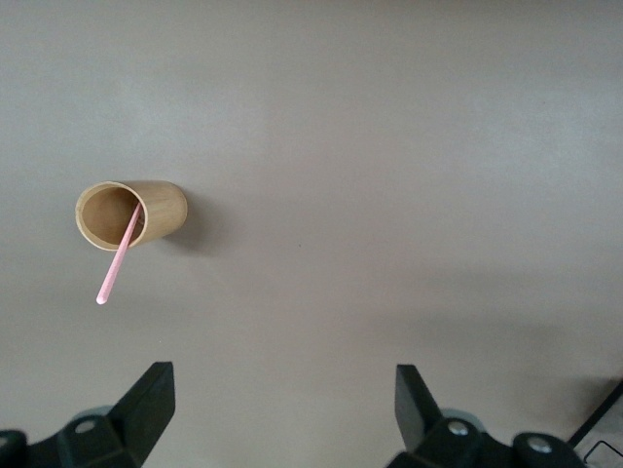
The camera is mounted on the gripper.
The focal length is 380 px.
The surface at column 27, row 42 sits 51.6 centimetres from the camera.
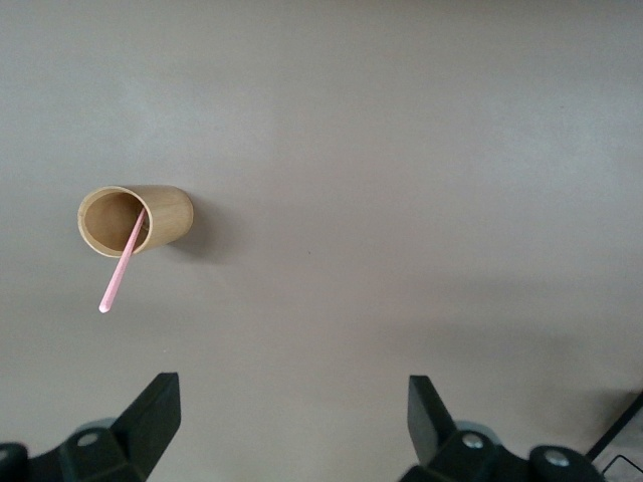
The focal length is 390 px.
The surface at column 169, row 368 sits 58.1 centimetres from the camera.
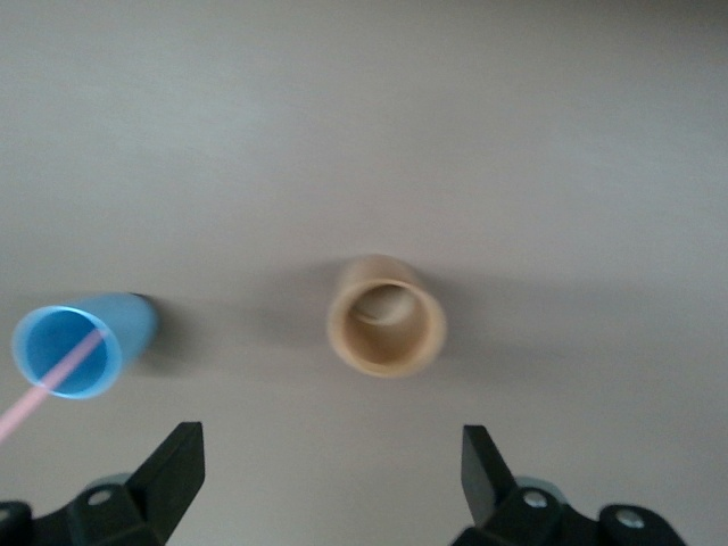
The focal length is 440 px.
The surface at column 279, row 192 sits 43.9 centimetres from the camera.
